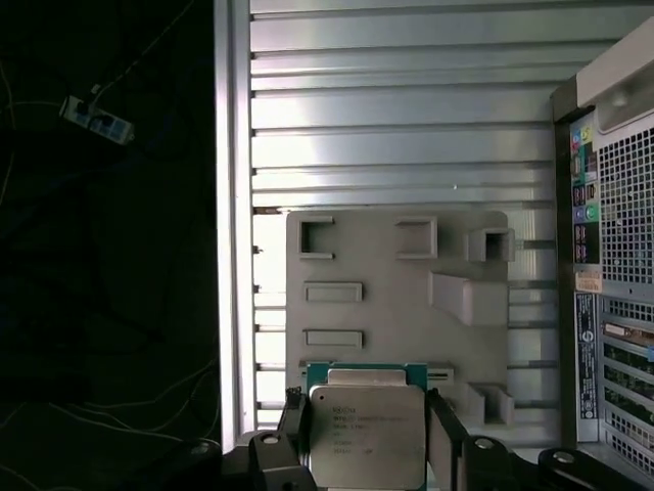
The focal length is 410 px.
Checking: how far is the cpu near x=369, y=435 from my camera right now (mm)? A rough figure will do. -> 144mm
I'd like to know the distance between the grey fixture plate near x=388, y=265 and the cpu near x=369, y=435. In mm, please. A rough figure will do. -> 260mm
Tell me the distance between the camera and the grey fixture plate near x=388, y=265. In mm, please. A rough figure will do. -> 395mm
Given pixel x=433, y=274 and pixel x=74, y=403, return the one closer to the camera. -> pixel x=433, y=274
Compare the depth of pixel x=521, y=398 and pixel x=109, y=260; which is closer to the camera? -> pixel x=521, y=398
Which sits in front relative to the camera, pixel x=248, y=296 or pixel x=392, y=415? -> pixel x=392, y=415
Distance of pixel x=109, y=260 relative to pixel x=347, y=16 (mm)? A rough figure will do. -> 1103mm
